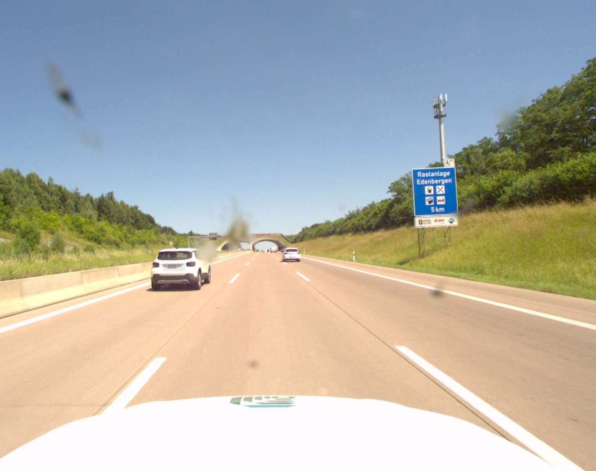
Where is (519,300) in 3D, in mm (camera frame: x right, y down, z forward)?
(5709, 1705, 11195)

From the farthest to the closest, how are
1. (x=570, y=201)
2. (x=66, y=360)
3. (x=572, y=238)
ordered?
(x=570, y=201) > (x=572, y=238) > (x=66, y=360)

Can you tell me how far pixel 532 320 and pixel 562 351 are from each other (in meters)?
2.58

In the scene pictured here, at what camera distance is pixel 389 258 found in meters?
37.6

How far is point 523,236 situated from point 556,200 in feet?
29.9

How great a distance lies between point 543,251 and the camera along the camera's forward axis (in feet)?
68.0

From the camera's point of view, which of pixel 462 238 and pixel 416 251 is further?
pixel 416 251

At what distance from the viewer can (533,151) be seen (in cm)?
6304

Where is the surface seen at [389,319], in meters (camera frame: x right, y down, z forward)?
(1.81, 1.71, 8.40)

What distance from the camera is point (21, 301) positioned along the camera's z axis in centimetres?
952

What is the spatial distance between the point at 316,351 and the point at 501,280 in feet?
43.8

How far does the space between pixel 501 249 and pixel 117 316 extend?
2252cm

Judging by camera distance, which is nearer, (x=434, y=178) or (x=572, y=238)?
(x=572, y=238)

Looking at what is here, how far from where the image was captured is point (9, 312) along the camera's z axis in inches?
348

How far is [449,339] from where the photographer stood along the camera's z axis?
6.66 metres

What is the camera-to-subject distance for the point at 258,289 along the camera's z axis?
47.5 ft

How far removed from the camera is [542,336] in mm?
6861

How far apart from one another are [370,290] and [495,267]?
10.6 meters

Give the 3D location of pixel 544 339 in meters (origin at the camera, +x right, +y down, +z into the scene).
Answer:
(3.82, 1.63, 6.76)

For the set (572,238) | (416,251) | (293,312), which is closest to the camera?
(293,312)

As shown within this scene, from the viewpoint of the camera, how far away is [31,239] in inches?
2115

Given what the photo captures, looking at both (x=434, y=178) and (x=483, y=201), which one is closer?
(x=434, y=178)

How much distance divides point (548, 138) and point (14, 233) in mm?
76666
